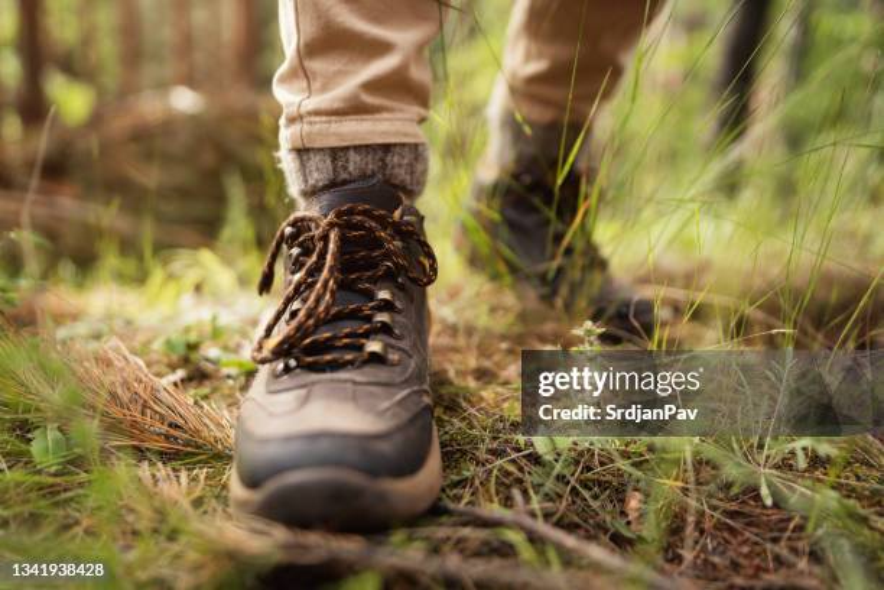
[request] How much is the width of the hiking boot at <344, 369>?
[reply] 9.7 cm
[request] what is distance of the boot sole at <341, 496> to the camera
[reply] 39.6 cm
